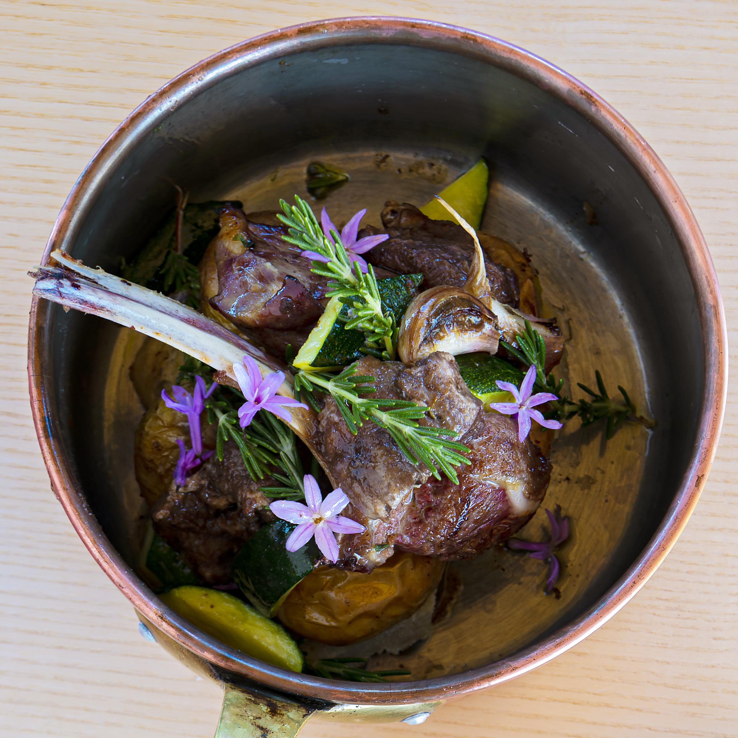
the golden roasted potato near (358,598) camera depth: 26.4 cm
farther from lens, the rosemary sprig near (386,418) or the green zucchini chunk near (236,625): The green zucchini chunk
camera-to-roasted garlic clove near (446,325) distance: 24.1 cm
